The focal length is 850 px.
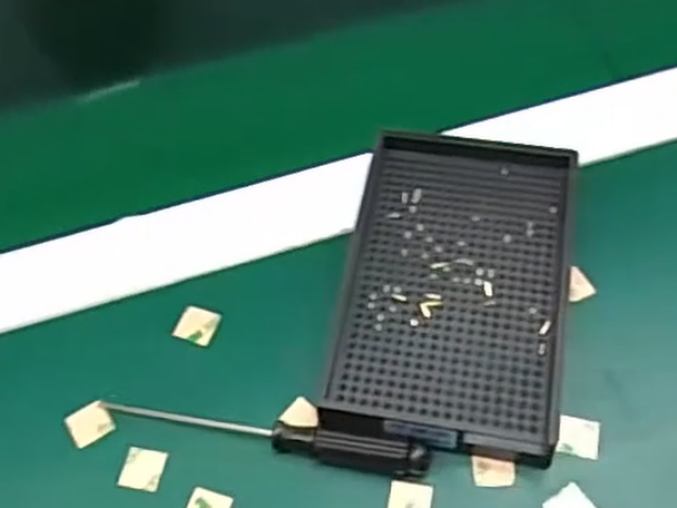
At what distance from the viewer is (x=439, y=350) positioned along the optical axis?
0.338 m

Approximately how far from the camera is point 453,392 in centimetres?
32.8

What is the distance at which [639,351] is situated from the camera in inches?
13.59

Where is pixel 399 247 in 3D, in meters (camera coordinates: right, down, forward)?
(0.026, -0.003, 0.362)

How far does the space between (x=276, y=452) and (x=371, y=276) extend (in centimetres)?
8.1

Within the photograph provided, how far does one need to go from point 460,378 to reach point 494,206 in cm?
8.3

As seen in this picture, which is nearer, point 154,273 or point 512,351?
point 512,351

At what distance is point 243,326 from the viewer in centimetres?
36.1

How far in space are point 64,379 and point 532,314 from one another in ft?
0.638

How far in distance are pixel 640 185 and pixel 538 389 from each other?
119 millimetres

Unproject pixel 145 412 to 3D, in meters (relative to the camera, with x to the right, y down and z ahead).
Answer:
(-0.078, 0.064, 0.345)

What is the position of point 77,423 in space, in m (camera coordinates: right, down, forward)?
(-0.104, 0.068, 0.342)

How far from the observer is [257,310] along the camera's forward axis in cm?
36.6

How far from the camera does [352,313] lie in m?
0.346

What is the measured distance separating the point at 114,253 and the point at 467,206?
160mm

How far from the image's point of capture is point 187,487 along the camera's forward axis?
1.073ft

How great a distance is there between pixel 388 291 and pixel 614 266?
0.325 feet

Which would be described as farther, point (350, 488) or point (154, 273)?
point (154, 273)

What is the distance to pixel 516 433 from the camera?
0.316m

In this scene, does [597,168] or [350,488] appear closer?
[350,488]

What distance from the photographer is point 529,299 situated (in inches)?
13.59
